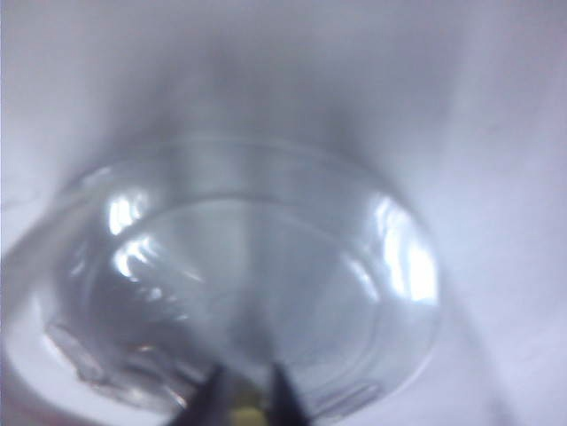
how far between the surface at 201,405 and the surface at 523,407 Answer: Roughly 3.5in
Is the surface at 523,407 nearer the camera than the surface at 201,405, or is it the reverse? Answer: The surface at 201,405
